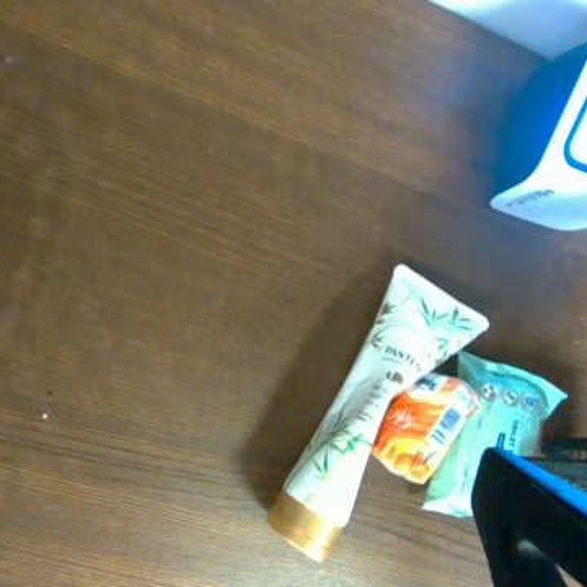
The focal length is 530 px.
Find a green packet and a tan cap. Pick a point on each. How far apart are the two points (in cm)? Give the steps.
Green packet: pixel (520, 398), depth ≈ 38.2 cm
Tan cap: pixel (307, 530), depth ≈ 35.2 cm
Gap across the image ≈ 18.0 cm
Depth gap = 38.2 − 35.2 = 3.0 cm
Total distance = √(gap across the image² + depth gap²) = √(18.0² + 3.0²) = 18.2 cm
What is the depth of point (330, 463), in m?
0.359
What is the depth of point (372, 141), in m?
0.412
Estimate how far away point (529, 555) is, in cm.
7.8
